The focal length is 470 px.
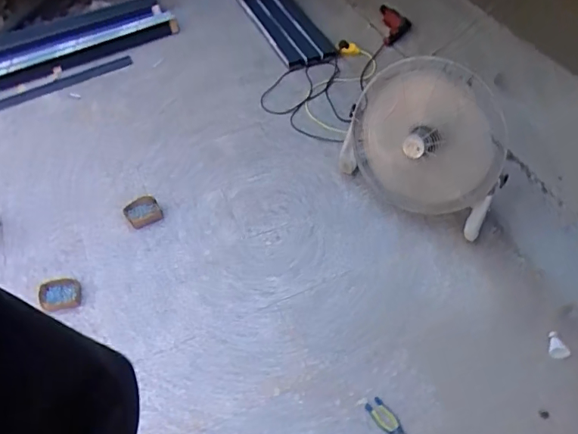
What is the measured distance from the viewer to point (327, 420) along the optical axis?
1367 mm

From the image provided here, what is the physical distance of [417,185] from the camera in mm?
1780

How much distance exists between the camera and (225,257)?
1.690 m

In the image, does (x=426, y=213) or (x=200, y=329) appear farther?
(x=426, y=213)

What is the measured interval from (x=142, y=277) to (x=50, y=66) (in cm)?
149.7

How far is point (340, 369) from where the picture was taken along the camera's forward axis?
4.813 ft

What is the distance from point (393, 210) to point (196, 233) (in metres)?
0.755

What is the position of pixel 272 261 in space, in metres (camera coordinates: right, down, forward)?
(-0.059, 0.162, 1.685)

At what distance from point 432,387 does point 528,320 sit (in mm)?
407

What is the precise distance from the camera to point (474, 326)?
5.026 ft

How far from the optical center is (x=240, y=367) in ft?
4.881

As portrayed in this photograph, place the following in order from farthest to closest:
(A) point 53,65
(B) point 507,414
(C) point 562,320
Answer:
(A) point 53,65 → (C) point 562,320 → (B) point 507,414

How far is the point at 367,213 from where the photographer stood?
182.3 centimetres

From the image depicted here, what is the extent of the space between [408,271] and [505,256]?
1.134ft

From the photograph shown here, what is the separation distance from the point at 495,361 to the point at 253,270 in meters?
0.839

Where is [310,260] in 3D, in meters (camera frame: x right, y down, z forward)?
(0.078, 0.157, 1.685)

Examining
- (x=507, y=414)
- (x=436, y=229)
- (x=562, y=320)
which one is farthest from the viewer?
(x=436, y=229)

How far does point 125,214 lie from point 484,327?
1.388 metres

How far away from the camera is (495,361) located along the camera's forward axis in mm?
1461

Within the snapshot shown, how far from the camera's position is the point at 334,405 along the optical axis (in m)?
1.392

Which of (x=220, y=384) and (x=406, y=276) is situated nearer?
(x=220, y=384)

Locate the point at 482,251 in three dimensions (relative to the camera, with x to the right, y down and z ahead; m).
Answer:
(0.694, 0.123, 1.679)

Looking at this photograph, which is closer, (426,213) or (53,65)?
(426,213)
